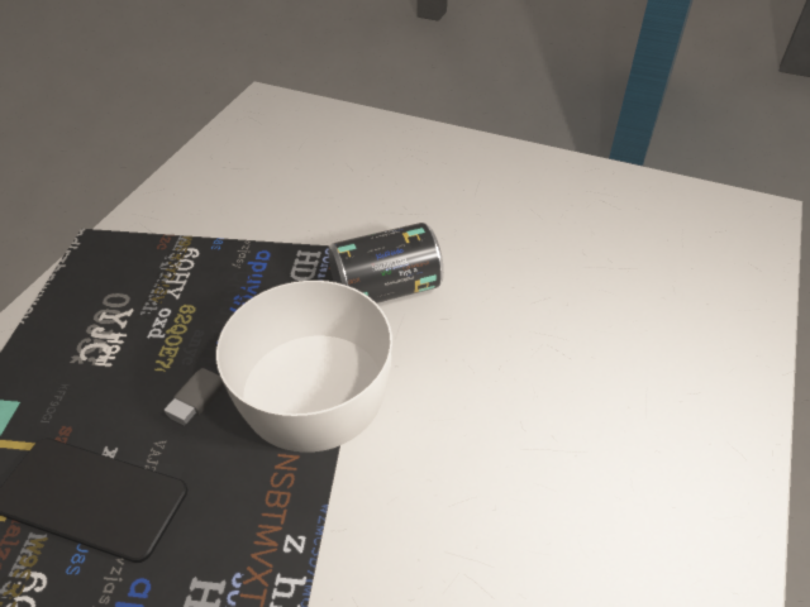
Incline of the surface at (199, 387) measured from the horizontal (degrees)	1
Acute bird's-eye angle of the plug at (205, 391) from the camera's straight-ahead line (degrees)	28
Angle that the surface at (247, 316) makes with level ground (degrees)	86
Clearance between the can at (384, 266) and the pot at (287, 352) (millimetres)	16
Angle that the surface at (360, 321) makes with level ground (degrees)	82
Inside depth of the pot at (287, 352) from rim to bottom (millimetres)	71
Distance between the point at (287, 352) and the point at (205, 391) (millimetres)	92
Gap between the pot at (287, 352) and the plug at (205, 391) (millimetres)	16
